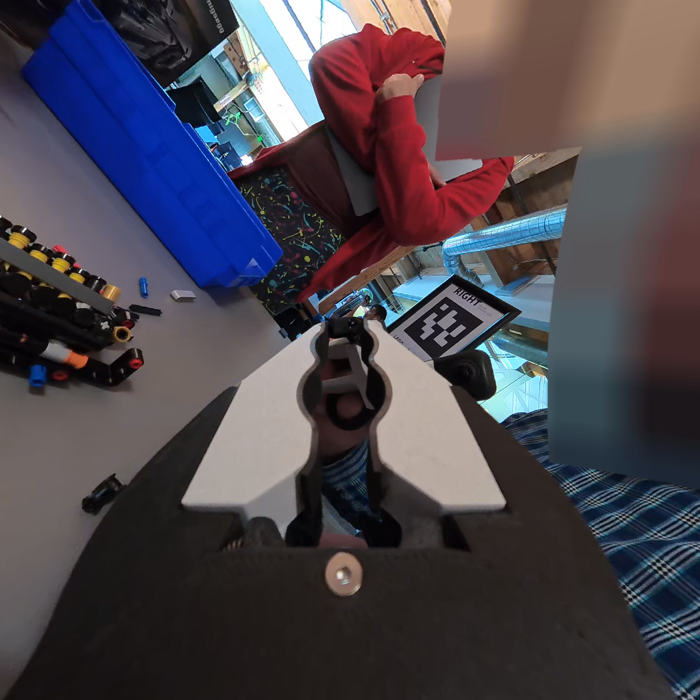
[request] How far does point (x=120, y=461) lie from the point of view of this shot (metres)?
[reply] 0.144 m
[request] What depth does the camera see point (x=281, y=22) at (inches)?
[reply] 191.5 in
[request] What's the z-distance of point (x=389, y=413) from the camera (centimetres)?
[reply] 8.4 cm
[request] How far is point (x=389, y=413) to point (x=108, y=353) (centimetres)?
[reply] 18.1 cm
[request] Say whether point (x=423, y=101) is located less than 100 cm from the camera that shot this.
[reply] yep
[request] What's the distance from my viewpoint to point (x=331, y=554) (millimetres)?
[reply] 51 mm
